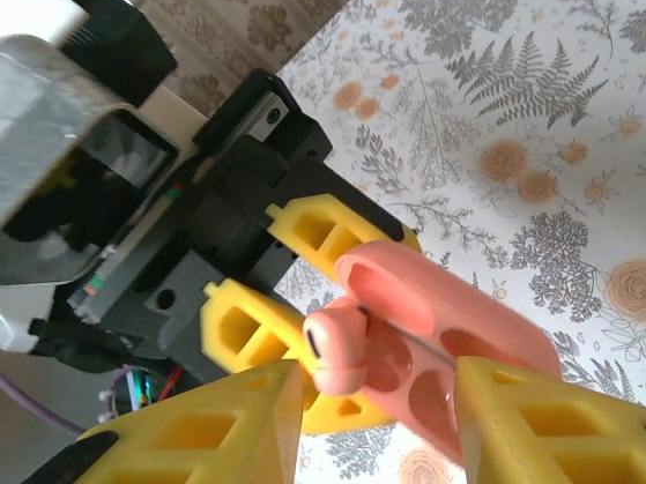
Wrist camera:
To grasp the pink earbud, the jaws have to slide left.
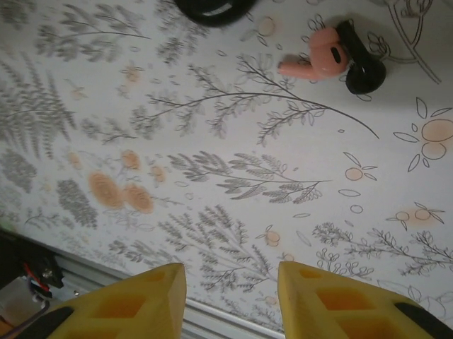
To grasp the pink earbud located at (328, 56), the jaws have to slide right.
